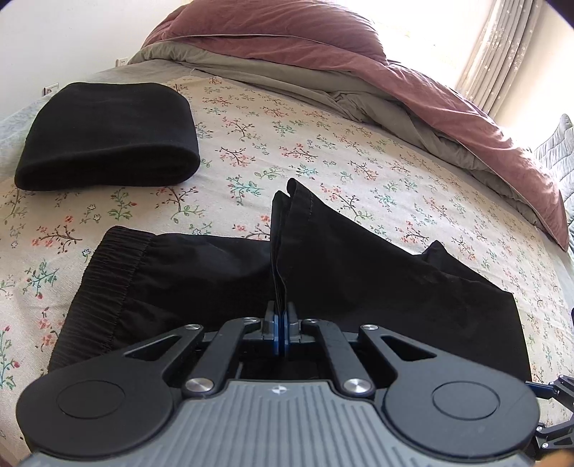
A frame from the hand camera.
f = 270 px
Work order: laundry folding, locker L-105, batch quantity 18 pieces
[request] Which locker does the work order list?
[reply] L-105
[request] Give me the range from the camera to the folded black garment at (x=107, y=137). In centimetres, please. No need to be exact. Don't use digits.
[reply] twenty-four centimetres
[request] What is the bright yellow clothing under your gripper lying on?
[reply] The clothing is black, on a flowered sheet.
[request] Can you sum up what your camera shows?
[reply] A black gripper reaches over dark clothes laid on a bed with a floral sheet and maroon bedding.
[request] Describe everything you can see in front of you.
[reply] My black gripper is over a bed covered with a pale sheet patterned with small flowers. Dark clothing is spread and folded on the sheet beneath the gripper, and a black rounded item lies at the upper left. Maroon and grey-beige bedding is bunched along the far side of the bed, with a light curtain behind it.
